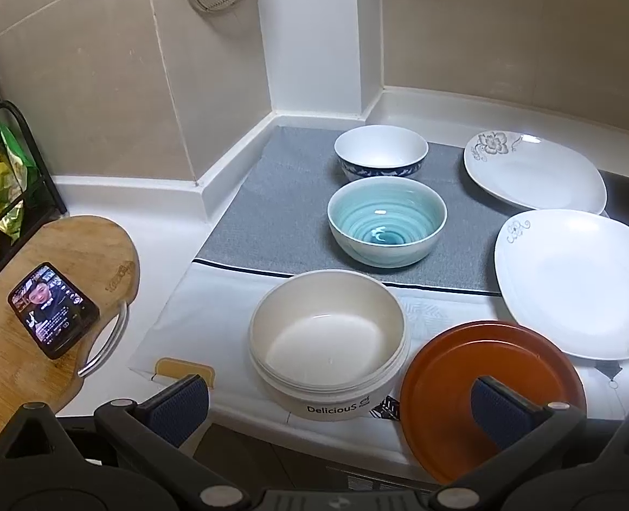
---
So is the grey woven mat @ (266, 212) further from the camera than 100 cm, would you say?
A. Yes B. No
B. No
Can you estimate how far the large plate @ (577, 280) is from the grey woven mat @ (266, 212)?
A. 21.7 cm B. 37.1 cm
B. 37.1 cm
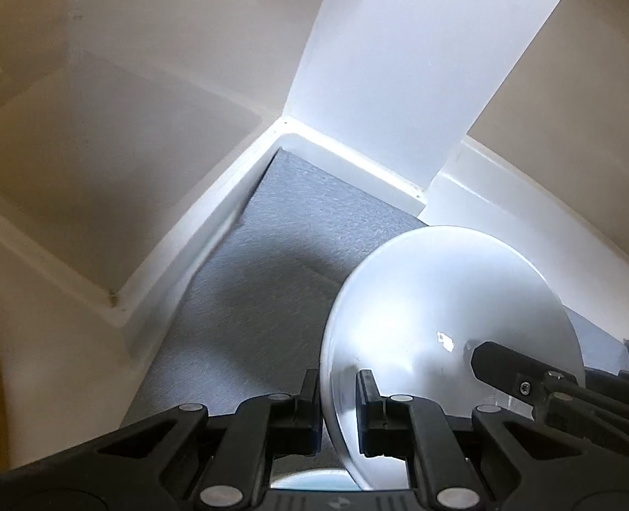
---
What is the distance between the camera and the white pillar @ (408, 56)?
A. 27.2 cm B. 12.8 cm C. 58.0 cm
A. 27.2 cm
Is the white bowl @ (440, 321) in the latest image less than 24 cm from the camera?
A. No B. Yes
B. Yes
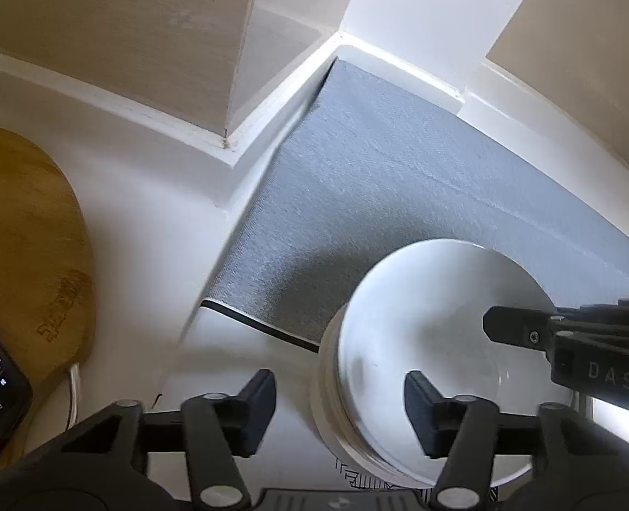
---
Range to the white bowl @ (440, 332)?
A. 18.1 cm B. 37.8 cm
A. 18.1 cm
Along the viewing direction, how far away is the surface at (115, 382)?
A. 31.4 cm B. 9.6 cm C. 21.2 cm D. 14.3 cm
C. 21.2 cm
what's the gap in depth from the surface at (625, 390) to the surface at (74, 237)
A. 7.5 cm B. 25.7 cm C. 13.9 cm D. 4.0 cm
C. 13.9 cm
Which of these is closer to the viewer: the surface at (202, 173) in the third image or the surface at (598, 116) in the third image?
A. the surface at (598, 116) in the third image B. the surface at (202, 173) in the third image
B. the surface at (202, 173) in the third image
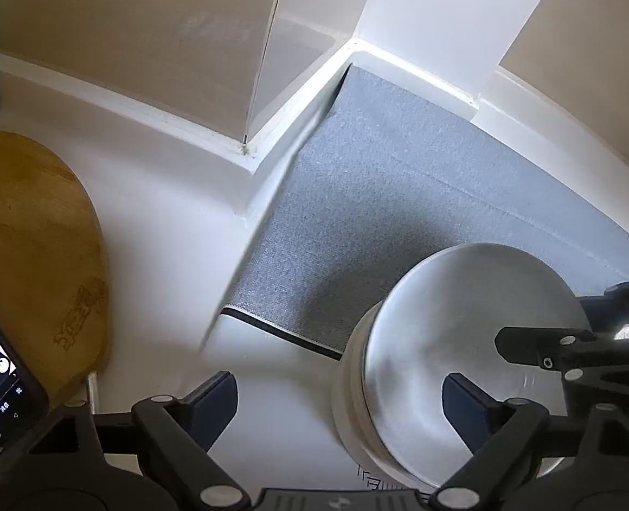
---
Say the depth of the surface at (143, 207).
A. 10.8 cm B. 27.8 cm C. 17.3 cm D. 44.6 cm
B. 27.8 cm
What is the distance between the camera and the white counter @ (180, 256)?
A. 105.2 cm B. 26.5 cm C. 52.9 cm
B. 26.5 cm
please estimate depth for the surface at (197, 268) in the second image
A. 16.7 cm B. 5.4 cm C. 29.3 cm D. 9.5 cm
C. 29.3 cm
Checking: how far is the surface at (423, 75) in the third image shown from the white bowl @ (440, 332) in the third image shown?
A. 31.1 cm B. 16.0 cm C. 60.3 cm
A. 31.1 cm
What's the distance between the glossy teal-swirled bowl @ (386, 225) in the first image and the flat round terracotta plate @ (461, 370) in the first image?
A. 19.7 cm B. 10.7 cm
A. 19.7 cm
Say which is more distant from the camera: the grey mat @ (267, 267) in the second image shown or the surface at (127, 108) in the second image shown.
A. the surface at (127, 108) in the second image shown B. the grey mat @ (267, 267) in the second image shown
B. the grey mat @ (267, 267) in the second image shown
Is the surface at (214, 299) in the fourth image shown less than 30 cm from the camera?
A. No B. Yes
B. Yes
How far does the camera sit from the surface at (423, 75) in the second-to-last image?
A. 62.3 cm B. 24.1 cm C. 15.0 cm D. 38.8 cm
D. 38.8 cm
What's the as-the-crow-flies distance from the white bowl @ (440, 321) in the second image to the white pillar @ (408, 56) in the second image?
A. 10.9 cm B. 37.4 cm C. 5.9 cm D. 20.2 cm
D. 20.2 cm
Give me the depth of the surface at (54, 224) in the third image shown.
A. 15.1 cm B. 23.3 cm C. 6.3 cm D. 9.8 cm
B. 23.3 cm
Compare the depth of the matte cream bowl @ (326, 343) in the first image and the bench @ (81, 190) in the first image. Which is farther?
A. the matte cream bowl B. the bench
B. the bench
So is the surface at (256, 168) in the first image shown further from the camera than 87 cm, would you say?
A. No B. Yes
A. No
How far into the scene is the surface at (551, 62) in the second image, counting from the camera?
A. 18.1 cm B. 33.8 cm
B. 33.8 cm
